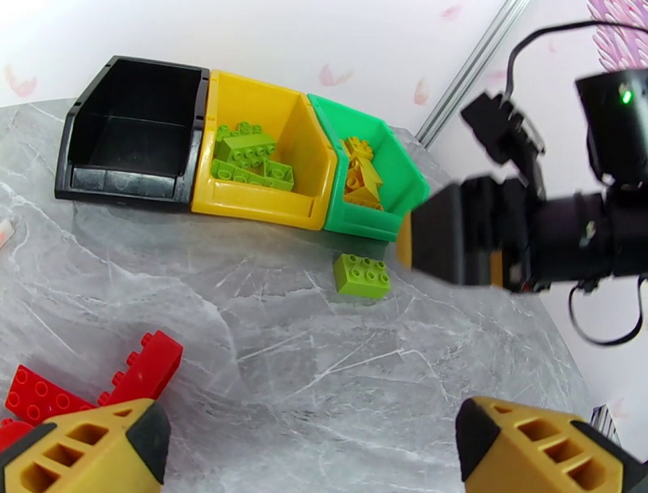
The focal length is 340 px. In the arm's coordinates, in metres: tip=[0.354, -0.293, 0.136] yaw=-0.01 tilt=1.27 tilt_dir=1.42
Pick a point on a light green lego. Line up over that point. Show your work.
Light green lego: at (360, 276)
Spot straight below the gripper: (229, 463)
Offset right in the image ~ 0.093 m
Offset up in the image ~ 0.170 m
Image right, in the arm's axes = (cos(yaw), sin(yaw)) = (cos(-0.01), sin(-0.01)) = (1.000, -0.010)
Image up, in the arm's axes = (-sin(yaw), cos(yaw)) = (0.010, 1.000)
Move = offset right * image right + offset up * image up = 0.093 * (1.000, -0.010) + 0.170 * (0.010, 1.000) = (0.095, 0.169) m
Goal = tip + move = (0.354, -0.293) + (0.095, 0.169) = (0.449, -0.124) m
Distance to move = sqrt(0.095**2 + 0.169**2) = 0.194 m
Lined up already (within 0.02 m)? 0.194 >= 0.02, so no
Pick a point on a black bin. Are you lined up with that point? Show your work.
Black bin: at (134, 129)
Spot straight below the gripper: (229, 463)
Offset right in the image ~ -0.171 m
Offset up in the image ~ 0.301 m
Image right, in the arm's axes = (cos(yaw), sin(yaw)) = (cos(-0.01), sin(-0.01)) = (1.000, -0.010)
Image up, in the arm's axes = (-sin(yaw), cos(yaw)) = (0.010, 1.000)
Move = offset right * image right + offset up * image up = -0.171 * (1.000, -0.010) + 0.301 * (0.010, 1.000) = (-0.168, 0.303) m
Goal = tip + move = (0.354, -0.293) + (-0.168, 0.303) = (0.186, 0.010) m
Distance to move = sqrt((-0.168)**2 + 0.303**2) = 0.346 m
Lined up (within 0.02 m)? 0.346 >= 0.02, so no
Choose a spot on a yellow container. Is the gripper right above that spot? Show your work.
Yellow container: at (237, 100)
Spot straight below the gripper: (229, 463)
Offset right in the image ~ -0.066 m (measured parallel to the ground, though from here the point appears right of the landing spot)
Offset up in the image ~ 0.348 m
Image right, in the arm's axes = (cos(yaw), sin(yaw)) = (cos(-0.01), sin(-0.01)) = (1.000, -0.010)
Image up, in the arm's axes = (-sin(yaw), cos(yaw)) = (0.010, 1.000)
Move = offset right * image right + offset up * image up = -0.066 * (1.000, -0.010) + 0.348 * (0.010, 1.000) = (-0.063, 0.349) m
Goal = tip + move = (0.354, -0.293) + (-0.063, 0.349) = (0.291, 0.056) m
Distance to move = sqrt((-0.063)**2 + 0.349**2) = 0.355 m
Lined up (within 0.02 m)? 0.355 >= 0.02, so no
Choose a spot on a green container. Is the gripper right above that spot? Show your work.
Green container: at (403, 190)
Spot straight below the gripper: (229, 463)
Offset right in the image ~ 0.145 m
Offset up in the image ~ 0.288 m
Image right, in the arm's axes = (cos(yaw), sin(yaw)) = (cos(-0.01), sin(-0.01)) = (1.000, -0.010)
Image up, in the arm's axes = (-sin(yaw), cos(yaw)) = (0.010, 1.000)
Move = offset right * image right + offset up * image up = 0.145 * (1.000, -0.010) + 0.288 * (0.010, 1.000) = (0.148, 0.287) m
Goal = tip + move = (0.354, -0.293) + (0.148, 0.287) = (0.502, -0.006) m
Distance to move = sqrt(0.148**2 + 0.287**2) = 0.323 m
Lined up (within 0.02 m)? 0.323 >= 0.02, so no
